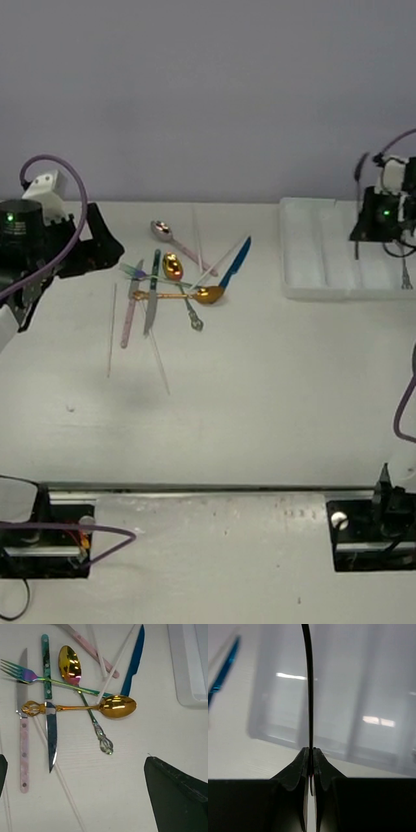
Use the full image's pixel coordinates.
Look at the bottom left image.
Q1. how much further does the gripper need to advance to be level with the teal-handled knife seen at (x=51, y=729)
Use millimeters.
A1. About 179 mm along the axis.

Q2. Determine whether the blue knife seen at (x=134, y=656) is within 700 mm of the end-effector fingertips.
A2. Yes.

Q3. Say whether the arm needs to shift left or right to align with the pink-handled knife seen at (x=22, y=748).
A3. From what I can see, left.

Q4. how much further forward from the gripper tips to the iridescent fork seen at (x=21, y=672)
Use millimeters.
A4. About 244 mm.

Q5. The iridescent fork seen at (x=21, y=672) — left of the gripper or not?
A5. Yes.

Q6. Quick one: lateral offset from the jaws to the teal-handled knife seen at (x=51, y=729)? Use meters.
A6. Approximately 0.051 m left.

